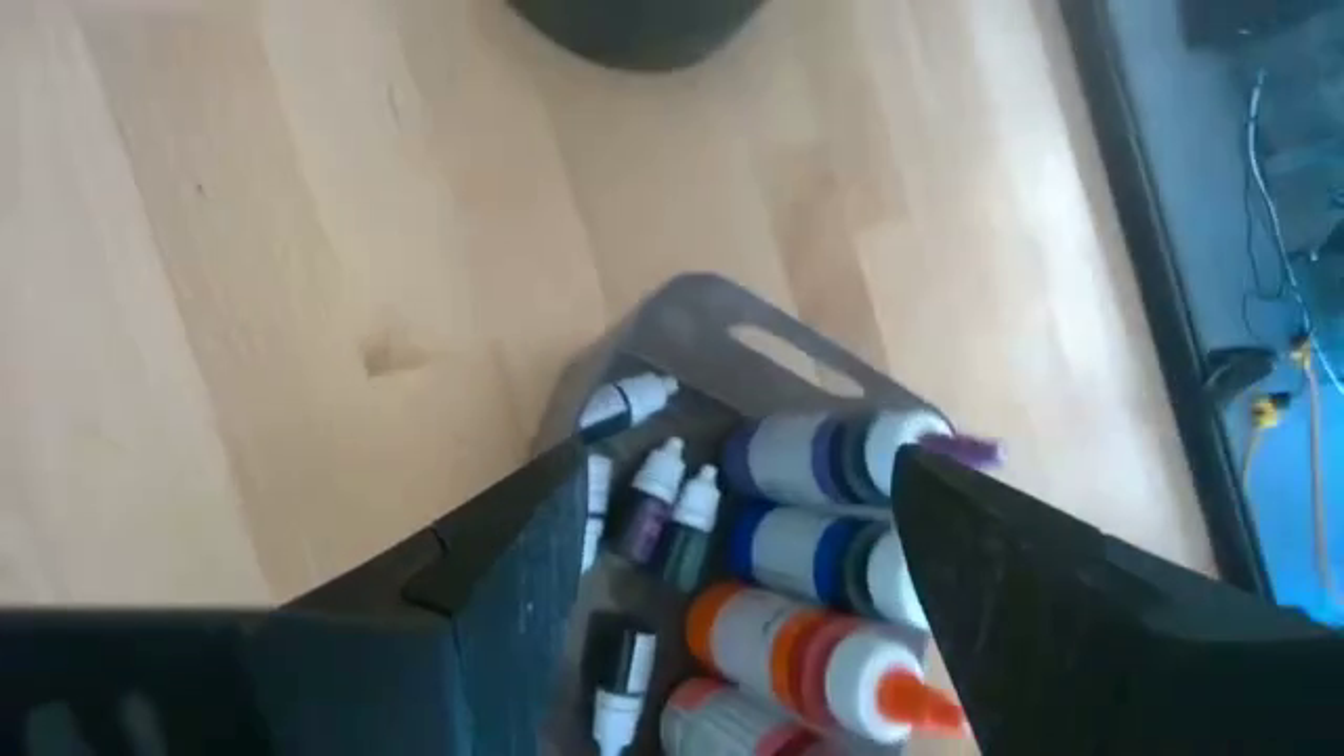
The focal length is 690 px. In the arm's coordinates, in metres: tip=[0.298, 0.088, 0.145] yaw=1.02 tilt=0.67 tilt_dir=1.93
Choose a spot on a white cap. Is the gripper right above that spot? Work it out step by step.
White cap: at (698, 502)
Spot straight below the gripper: (505, 485)
Gap right in the image ≈ 0.070 m
Gap up in the image ≈ -0.006 m
Image right, in the arm's axes = (cos(yaw), sin(yaw)) = (cos(1.02), sin(1.02)) = (0.523, 0.852)
Image up, in the arm's axes = (-sin(yaw), cos(yaw)) = (-0.852, 0.523)
Move = gap right * image right + gap up * image up = 0.070 * (0.523, 0.852) + (-0.006) * (-0.852, 0.523) = (0.042, 0.057) m
Target = tip + move = (0.298, 0.088) + (0.042, 0.057) = (0.340, 0.145) m
Distance to move = sqrt(0.042^2 + 0.057^2) = 0.071 m
Lined up (within 0.02 m)? 0.071 >= 0.02, so no
